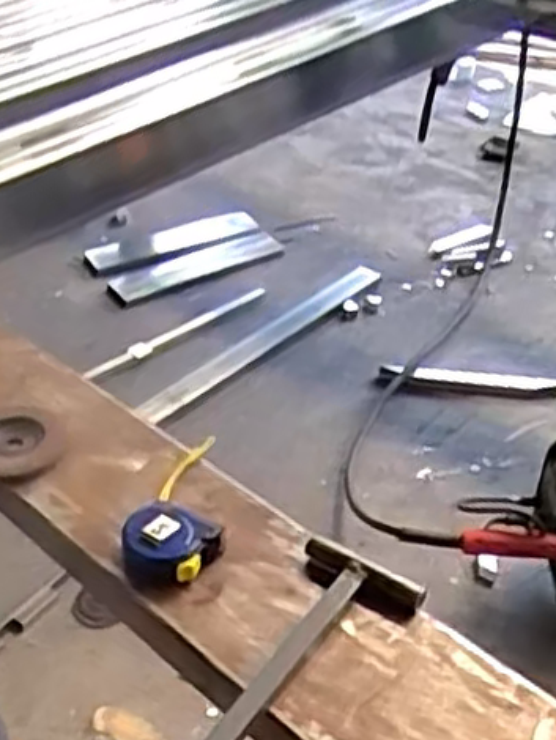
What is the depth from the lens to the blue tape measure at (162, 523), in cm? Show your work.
Edge pixels: (214, 441), (120, 544)
Real size across the line of sight ~ 11.7 cm
Size in the image = sqrt((214 - 120)**2 + (544 - 441)**2) = 139 px
Focal length ~ 980 px
Distance = focal length * real size / size in the image = 980 * 11.7 / 139 = 82.5 cm
